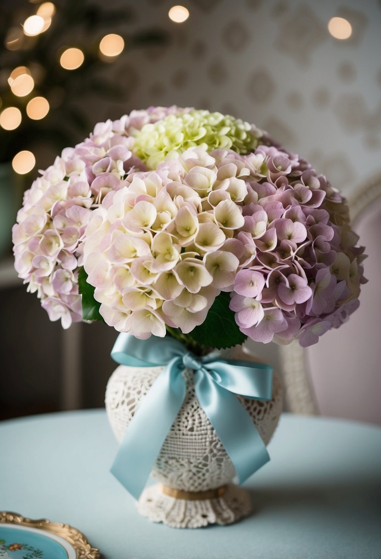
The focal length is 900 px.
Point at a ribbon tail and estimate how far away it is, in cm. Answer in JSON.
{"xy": [149, 429], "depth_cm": 89.4}
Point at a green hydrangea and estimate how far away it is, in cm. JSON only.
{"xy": [194, 135], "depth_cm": 89.1}
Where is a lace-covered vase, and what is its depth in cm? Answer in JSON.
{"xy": [189, 451], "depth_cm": 90.1}
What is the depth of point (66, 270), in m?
0.868
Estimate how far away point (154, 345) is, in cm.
92.9
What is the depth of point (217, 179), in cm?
82.7
